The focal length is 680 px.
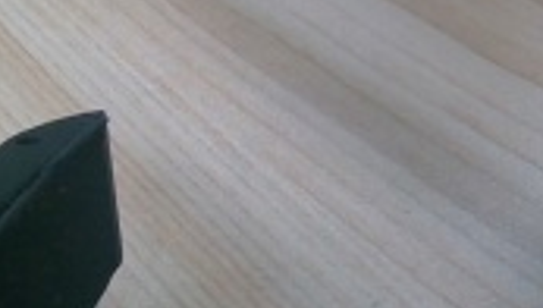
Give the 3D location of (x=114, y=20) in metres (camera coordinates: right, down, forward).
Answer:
(-0.029, -0.025, 0.131)

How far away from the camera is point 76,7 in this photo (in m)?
0.132

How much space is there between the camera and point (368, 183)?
0.113 metres

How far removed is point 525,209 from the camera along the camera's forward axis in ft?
0.358

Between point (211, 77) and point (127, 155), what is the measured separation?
2.0 centimetres

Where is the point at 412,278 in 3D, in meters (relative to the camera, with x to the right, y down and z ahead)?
(0.022, 0.019, 0.107)

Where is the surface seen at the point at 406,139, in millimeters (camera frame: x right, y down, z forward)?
(23, -2, 116)

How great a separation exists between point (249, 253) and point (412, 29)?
0.166ft

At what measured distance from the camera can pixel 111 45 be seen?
0.128m

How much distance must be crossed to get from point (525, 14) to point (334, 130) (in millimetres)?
44

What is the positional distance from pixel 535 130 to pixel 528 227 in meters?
0.018

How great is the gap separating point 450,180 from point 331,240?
0.022 metres

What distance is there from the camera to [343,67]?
0.402 ft

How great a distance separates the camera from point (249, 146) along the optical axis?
0.118 m

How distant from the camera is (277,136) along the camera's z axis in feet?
0.387

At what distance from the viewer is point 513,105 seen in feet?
0.382

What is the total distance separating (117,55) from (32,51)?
1.6 centimetres

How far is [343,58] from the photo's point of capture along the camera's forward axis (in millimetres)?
123
